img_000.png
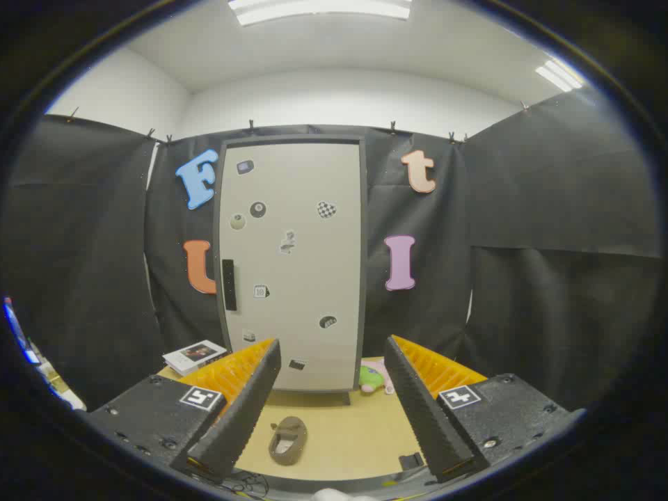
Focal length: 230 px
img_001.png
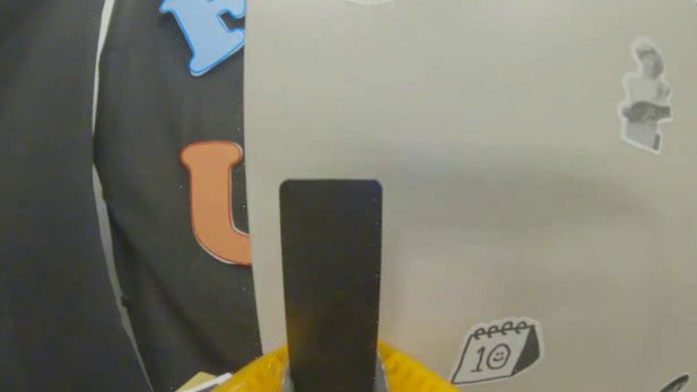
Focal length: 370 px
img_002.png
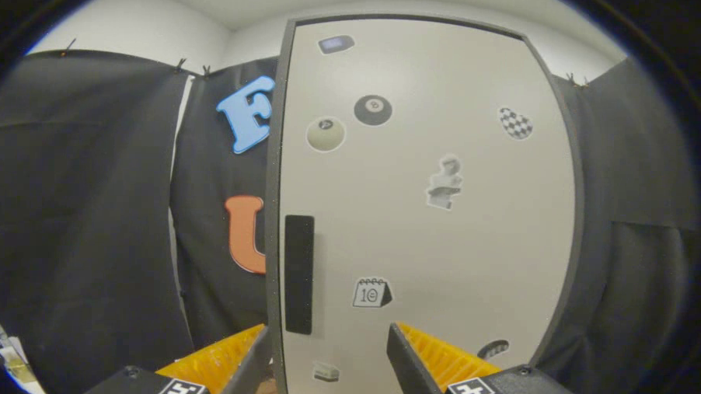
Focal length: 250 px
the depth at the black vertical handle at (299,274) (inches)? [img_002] 10.7 inches
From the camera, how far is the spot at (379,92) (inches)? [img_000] 49.2 inches
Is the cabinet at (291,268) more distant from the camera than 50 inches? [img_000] no
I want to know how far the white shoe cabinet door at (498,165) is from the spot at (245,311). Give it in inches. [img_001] 27.5 inches
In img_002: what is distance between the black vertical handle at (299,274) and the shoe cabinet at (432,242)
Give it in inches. 6.1 inches
